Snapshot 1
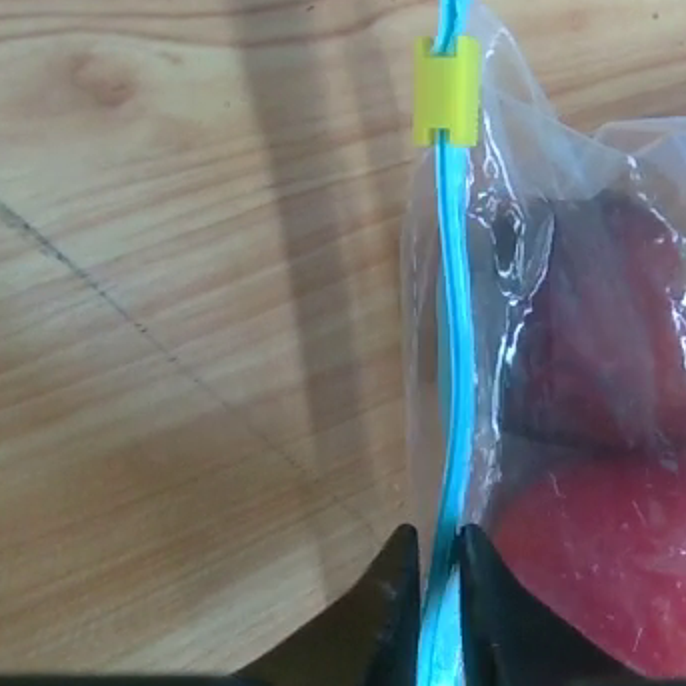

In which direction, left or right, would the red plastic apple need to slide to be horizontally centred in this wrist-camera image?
left
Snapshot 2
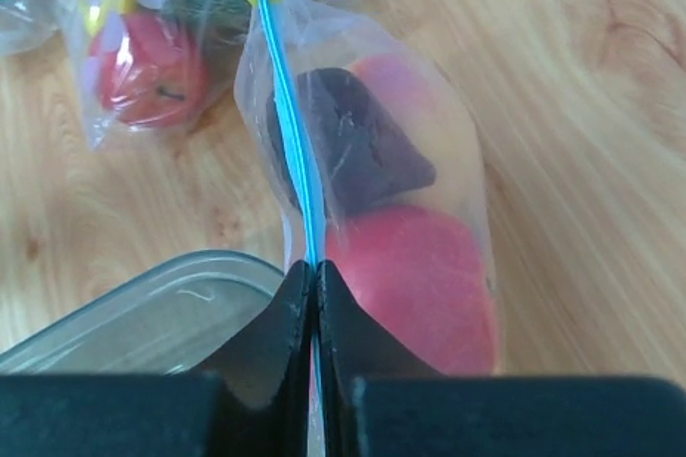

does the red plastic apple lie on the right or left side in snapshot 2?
left
